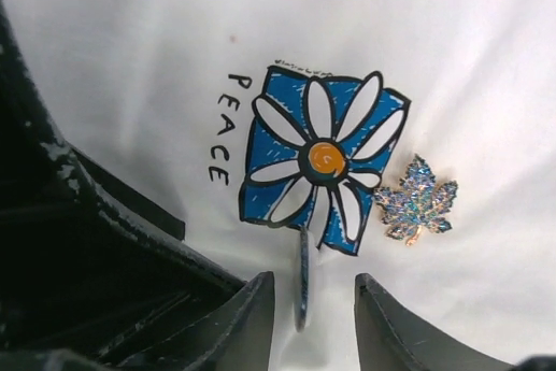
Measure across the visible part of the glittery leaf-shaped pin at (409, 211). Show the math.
Physical span ≈ 3.5 cm
Edges: (387, 231), (442, 183)
Apparent span = √((442 − 387)² + (231 − 183)²) = 73 px
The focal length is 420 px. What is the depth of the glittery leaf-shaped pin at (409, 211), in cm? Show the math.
Depth = focal length × physical span ÷ apparent span = 420 × 3.5 ÷ 73 = 20.1 cm
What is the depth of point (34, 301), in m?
0.092
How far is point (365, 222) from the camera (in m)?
0.192
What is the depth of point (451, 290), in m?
0.201
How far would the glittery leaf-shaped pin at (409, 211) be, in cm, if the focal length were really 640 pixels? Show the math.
Depth = focal length × physical span ÷ apparent span = 640 × 3.5 ÷ 73 = 30.7 cm
